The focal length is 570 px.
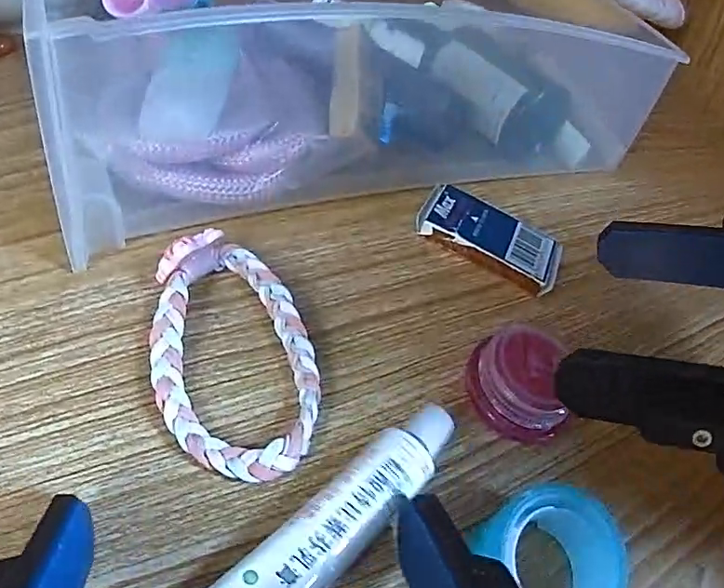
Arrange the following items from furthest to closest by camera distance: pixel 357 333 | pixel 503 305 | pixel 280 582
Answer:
pixel 503 305, pixel 357 333, pixel 280 582

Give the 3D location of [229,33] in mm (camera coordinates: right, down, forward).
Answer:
(-28, -62, 123)

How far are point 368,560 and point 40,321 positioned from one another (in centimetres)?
10.8

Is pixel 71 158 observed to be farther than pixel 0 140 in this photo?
No

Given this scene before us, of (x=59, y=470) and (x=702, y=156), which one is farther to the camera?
(x=702, y=156)

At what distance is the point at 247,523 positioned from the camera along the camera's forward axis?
0.120m

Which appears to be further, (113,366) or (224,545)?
(113,366)

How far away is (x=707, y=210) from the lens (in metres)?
0.275

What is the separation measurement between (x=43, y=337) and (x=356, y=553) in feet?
0.326

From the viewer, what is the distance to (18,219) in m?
0.162

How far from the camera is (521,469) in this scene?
0.146 metres

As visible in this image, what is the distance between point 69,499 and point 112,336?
5.7 cm

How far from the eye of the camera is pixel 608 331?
189mm

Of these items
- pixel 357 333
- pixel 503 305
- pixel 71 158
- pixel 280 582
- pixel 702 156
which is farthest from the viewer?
pixel 702 156

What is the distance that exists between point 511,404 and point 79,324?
0.389 ft

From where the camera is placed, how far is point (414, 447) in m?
0.127

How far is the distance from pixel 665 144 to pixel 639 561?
26.7 cm

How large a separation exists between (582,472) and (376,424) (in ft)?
0.205

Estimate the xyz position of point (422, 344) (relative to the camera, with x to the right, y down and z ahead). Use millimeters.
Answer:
(18, 14, 165)

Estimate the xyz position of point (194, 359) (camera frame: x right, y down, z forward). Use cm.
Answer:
(-4.4, 1.7, 14.4)

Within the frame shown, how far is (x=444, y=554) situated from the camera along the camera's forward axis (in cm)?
8.8

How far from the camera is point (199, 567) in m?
0.110

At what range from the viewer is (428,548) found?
9.4 centimetres
